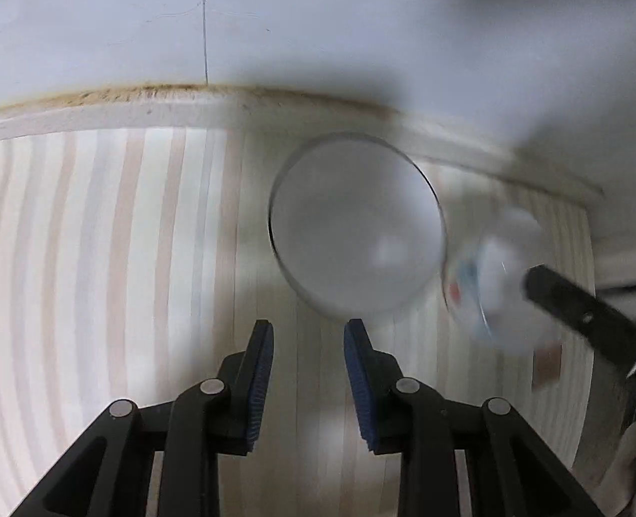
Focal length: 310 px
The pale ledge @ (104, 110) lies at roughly 18.0 centimeters from the camera.
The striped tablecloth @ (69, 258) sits 17.8 centimeters from the camera.
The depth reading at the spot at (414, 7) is 12.5 centimeters.
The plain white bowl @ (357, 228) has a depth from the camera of 22.3 centimeters.
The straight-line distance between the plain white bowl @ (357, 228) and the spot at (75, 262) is 21.7 centimeters.
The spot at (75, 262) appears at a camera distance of 18.0 centimeters.
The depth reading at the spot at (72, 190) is 18.4 centimeters.
